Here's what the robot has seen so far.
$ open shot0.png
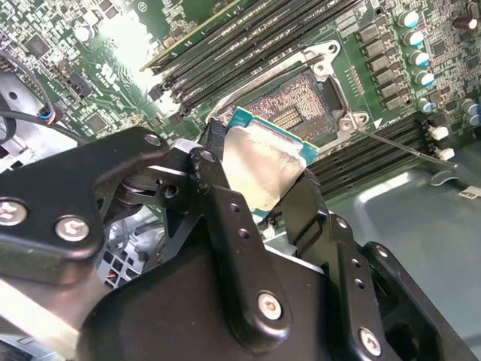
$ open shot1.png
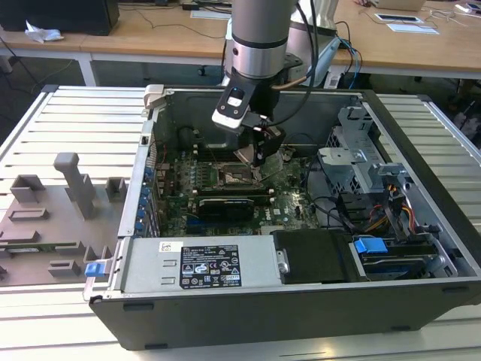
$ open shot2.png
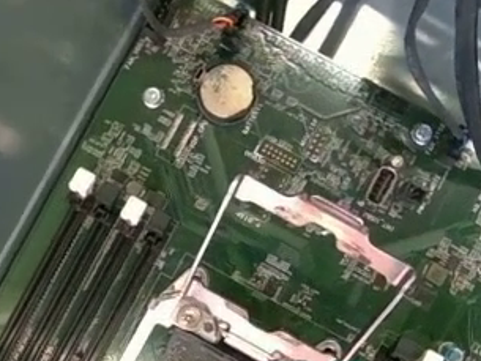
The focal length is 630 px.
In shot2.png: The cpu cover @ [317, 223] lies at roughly 229 millimetres from the camera.
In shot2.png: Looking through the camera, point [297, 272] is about 228 millimetres away.
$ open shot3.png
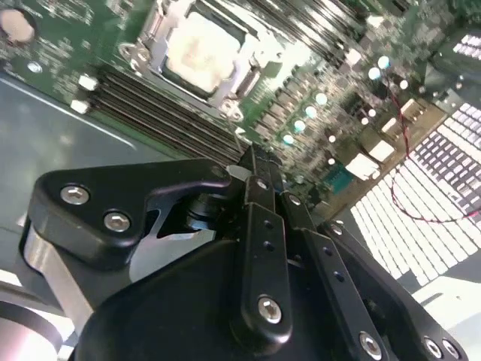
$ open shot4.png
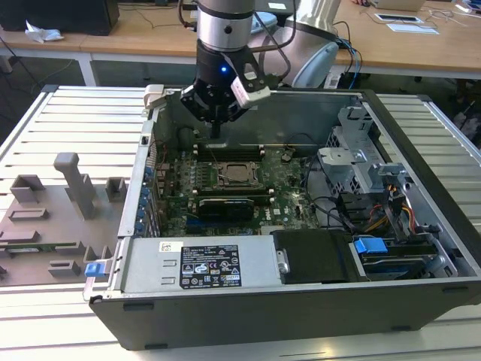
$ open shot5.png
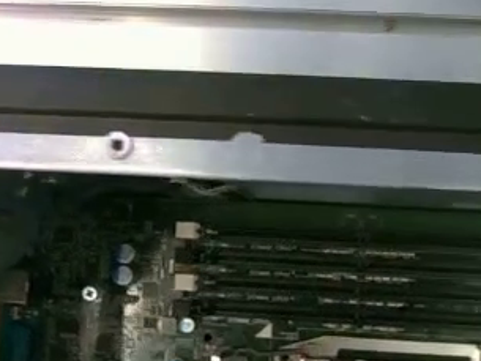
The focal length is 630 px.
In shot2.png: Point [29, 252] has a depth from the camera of 230 millimetres.
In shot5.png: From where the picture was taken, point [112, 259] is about 257 millimetres away.
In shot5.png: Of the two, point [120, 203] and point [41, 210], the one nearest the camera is point [41, 210].
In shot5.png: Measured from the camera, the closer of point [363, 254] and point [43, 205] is point [43, 205].
